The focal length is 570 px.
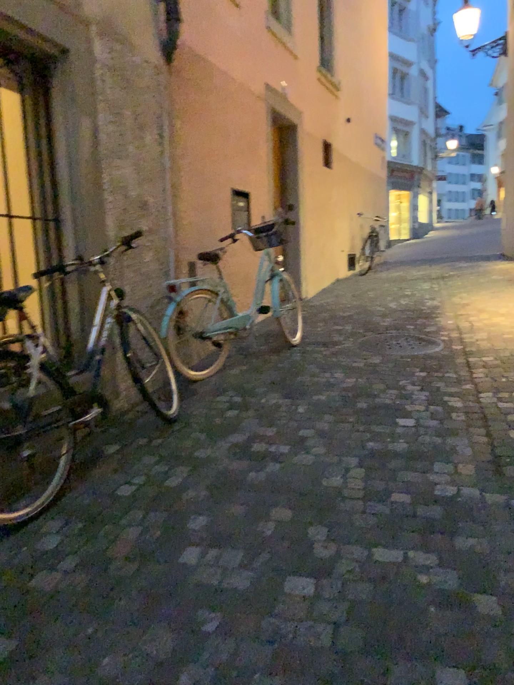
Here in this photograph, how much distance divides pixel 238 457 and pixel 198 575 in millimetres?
876

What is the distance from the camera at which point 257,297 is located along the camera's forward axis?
445cm

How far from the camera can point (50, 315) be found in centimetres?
309

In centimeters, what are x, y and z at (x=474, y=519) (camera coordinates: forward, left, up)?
(212, -81, -69)

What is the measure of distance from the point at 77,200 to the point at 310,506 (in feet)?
6.63

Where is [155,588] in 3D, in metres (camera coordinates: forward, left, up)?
(1.86, 0.33, -0.83)

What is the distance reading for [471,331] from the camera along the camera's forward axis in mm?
4875

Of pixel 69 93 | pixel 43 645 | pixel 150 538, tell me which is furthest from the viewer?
pixel 69 93

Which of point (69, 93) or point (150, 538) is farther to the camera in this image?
point (69, 93)

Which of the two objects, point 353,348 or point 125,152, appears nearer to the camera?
point 125,152

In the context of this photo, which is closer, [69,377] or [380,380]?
[69,377]

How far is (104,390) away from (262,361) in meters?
1.42

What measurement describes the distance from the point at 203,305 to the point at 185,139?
4.24 feet

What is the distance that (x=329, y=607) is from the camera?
172 centimetres

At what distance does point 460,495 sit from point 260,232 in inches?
122

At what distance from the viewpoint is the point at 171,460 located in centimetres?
280

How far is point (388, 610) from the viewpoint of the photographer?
1.70 m

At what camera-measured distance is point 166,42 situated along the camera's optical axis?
13.0 ft

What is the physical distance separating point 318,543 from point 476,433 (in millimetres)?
1226

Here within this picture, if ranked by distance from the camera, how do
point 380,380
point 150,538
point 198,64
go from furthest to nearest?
1. point 198,64
2. point 380,380
3. point 150,538

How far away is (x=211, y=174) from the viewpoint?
4.78m

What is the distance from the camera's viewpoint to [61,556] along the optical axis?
2.08 m

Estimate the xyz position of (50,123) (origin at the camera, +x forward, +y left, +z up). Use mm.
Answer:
(2947, 1064, 1100)
